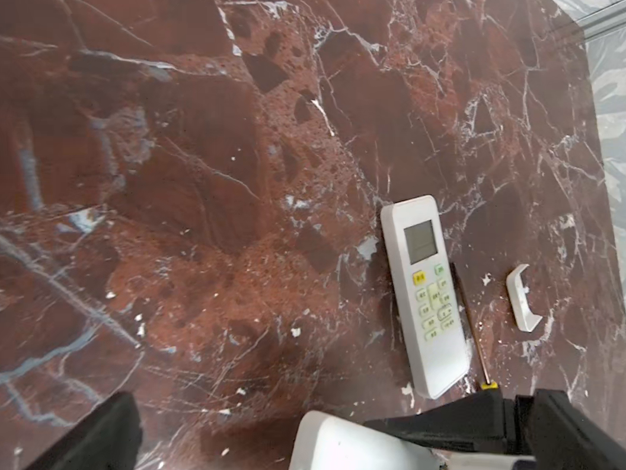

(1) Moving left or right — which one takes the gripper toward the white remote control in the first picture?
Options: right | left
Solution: right
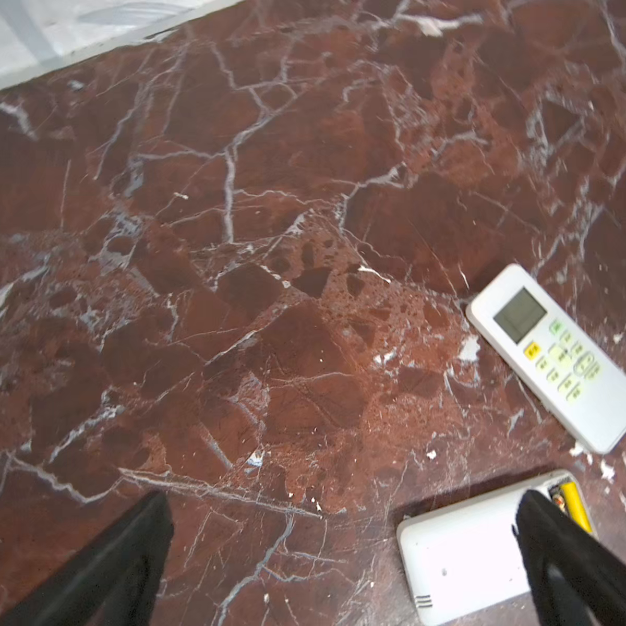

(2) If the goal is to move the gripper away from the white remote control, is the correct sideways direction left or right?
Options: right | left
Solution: left
